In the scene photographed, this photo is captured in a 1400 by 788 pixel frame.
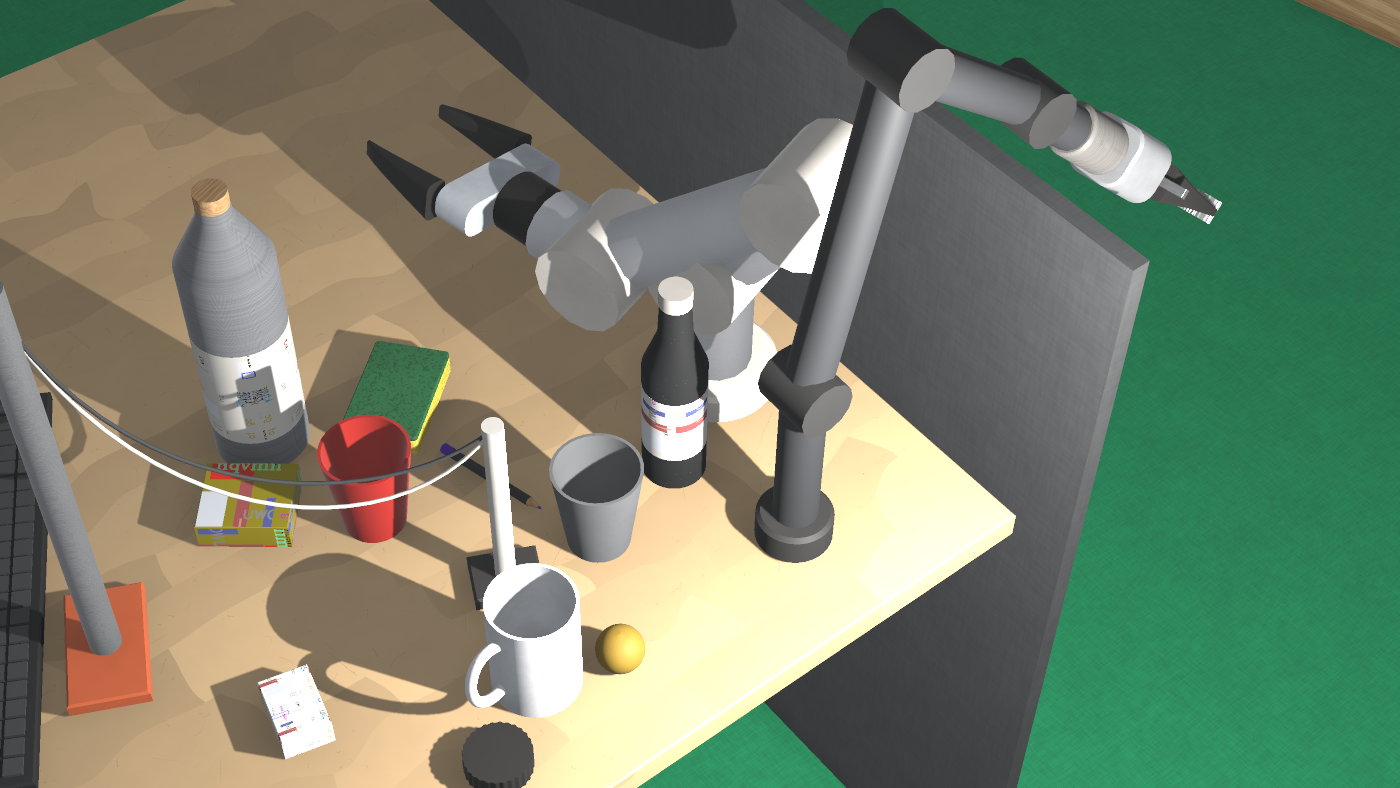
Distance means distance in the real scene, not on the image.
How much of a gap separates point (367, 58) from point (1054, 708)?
1.254 m

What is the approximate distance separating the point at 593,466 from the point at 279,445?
296mm

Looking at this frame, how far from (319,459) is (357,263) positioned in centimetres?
35.5

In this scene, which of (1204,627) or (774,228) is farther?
(1204,627)

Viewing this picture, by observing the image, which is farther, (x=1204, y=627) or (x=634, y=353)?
(x=1204, y=627)

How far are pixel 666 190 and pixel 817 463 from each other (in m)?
0.619

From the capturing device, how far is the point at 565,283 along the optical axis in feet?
6.090

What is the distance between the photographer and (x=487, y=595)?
1.657 m

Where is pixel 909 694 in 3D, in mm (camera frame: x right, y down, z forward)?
(245, 352, 2381)

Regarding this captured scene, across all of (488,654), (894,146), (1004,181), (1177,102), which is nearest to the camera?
(894,146)

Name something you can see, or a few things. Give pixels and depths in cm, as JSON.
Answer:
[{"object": "pencil", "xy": [480, 472], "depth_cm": 187.7}, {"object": "mug", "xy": [530, 663], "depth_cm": 165.1}]

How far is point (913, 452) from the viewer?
1.913m

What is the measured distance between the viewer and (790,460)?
1.739 m

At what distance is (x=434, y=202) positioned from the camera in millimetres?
1910

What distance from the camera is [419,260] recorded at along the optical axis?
6.806ft

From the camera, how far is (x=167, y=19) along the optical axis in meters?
2.331

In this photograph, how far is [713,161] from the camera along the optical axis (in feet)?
7.098

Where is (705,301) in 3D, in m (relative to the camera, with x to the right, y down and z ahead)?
(0.005, -0.083, 1.820)
